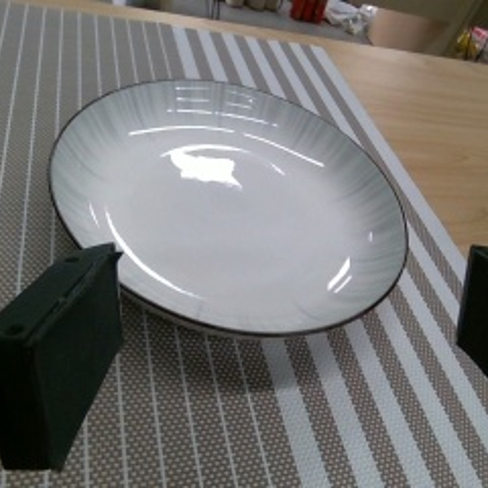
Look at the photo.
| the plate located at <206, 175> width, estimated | 17.2 centimeters |
